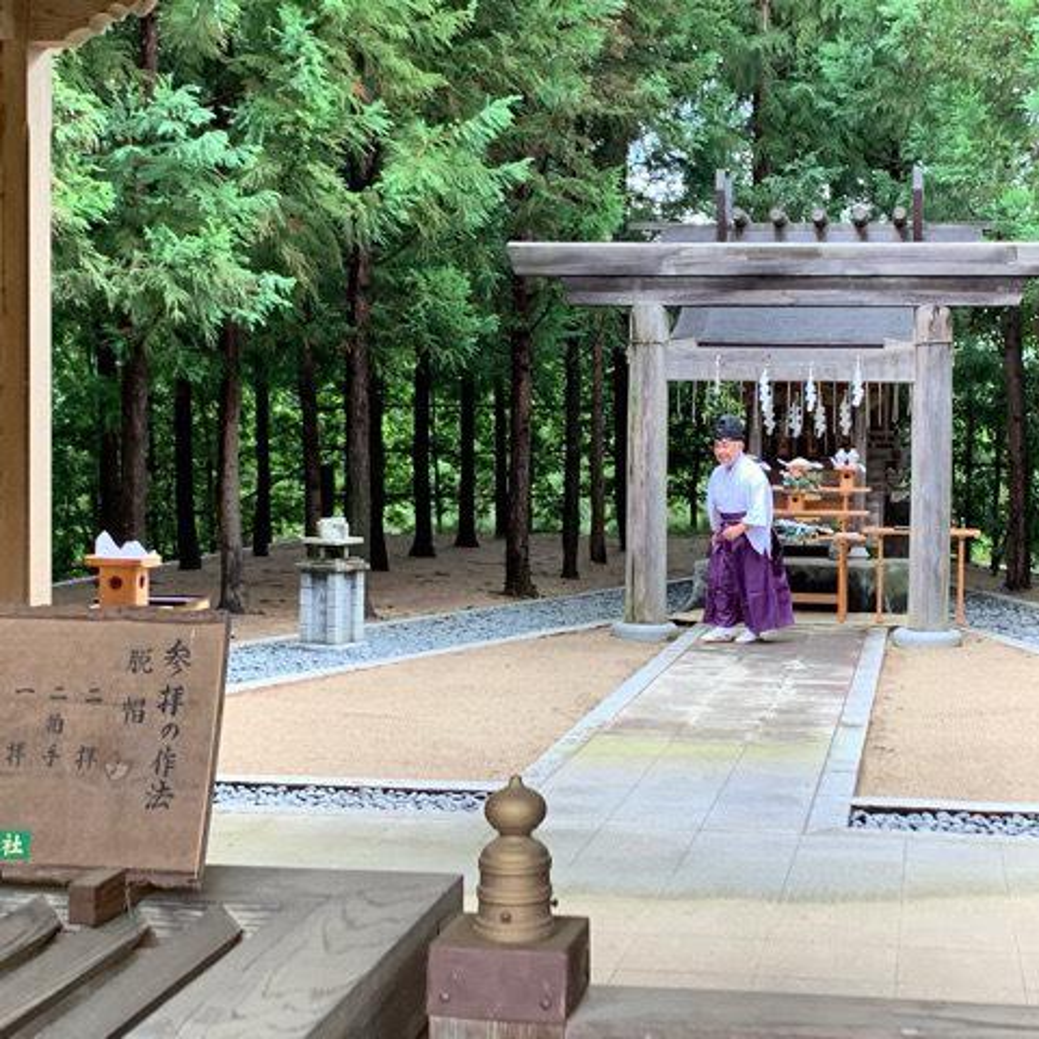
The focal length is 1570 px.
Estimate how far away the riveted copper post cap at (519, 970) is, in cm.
203.1
